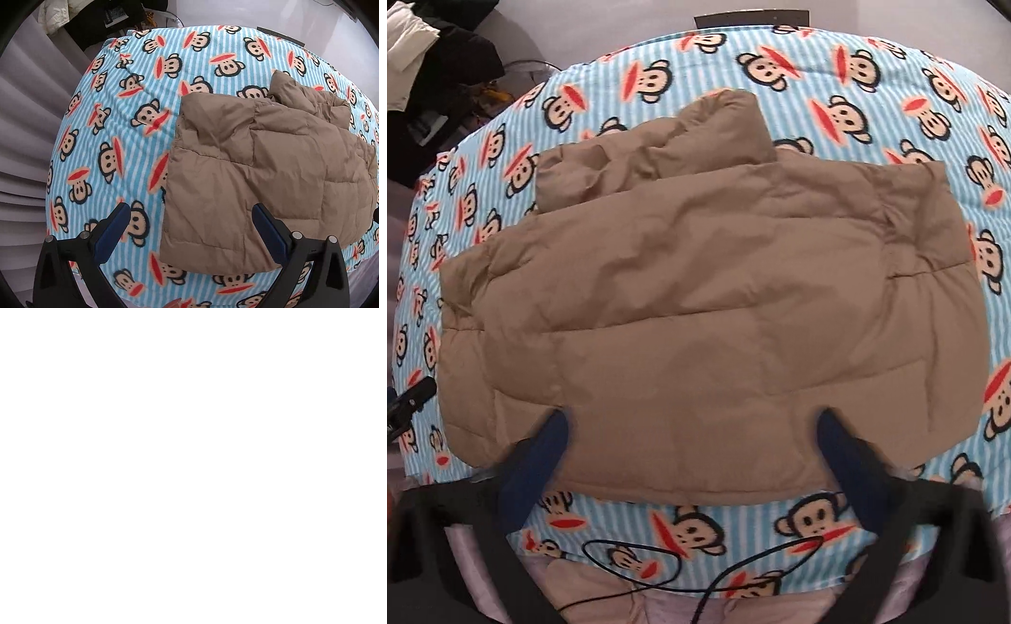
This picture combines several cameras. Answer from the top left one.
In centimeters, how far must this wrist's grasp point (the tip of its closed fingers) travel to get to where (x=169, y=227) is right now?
5.9

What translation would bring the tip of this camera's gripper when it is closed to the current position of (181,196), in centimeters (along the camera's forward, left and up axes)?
(3.7, 1.0, -0.7)

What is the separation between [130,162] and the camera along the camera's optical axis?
243 millimetres

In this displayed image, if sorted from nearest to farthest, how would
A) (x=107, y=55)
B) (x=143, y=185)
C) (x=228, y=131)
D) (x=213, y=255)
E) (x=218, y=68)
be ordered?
(x=213, y=255) < (x=228, y=131) < (x=143, y=185) < (x=218, y=68) < (x=107, y=55)

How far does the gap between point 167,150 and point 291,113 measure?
208 millimetres

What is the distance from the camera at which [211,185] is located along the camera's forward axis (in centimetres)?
17.4

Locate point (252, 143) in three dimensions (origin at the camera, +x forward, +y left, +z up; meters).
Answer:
(0.180, -0.082, 0.022)

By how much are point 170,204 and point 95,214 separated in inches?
7.15

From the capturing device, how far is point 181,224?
0.160 meters

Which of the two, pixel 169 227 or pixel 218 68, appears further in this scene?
pixel 218 68

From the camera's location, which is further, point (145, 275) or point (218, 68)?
point (218, 68)

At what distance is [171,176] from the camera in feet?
0.577

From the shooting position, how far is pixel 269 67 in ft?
0.847

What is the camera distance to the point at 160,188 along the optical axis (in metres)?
0.233

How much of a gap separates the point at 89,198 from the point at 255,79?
0.432m

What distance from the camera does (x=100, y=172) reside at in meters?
0.244

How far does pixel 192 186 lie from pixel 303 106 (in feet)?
0.793

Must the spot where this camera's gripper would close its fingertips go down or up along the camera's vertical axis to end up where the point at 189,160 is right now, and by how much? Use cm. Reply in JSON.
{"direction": "up", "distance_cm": 3.6}

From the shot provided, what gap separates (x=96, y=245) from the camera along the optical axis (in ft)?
0.179

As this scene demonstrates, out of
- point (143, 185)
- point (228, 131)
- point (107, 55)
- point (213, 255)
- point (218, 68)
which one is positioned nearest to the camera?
point (213, 255)

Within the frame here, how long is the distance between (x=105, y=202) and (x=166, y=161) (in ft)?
0.466

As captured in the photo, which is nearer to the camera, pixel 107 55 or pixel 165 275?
pixel 165 275

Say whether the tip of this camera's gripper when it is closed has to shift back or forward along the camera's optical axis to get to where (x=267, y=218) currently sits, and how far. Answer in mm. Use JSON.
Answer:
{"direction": "back", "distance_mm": 49}

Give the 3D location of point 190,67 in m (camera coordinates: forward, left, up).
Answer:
(0.283, 0.001, 0.214)

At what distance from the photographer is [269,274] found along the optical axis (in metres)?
0.182

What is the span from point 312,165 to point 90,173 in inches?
15.23

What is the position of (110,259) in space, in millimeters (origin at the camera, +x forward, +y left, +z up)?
(208, 159, -195)
